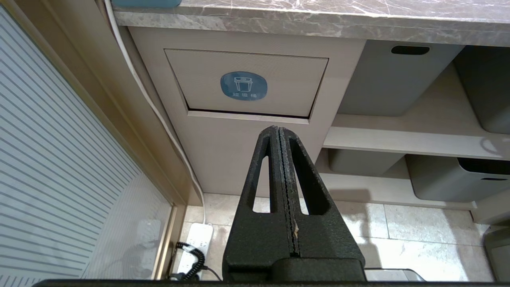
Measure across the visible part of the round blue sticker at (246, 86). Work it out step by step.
Real size ≈ 10.0 cm
Edge pixels: (220, 86), (267, 86)
Size in pixels = 267 - 220 = 47 px
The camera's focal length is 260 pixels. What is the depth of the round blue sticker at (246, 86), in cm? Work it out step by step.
Depth = focal length · real size / size in pixels = 260 · 10.0 / 47 = 55.3 cm
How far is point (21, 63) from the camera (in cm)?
35.3
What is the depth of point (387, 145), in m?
0.752
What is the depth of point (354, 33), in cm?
38.2
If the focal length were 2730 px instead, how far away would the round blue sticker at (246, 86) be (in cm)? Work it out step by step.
Depth = focal length · real size / size in pixels = 2730 · 10.0 / 47 = 580.9 cm
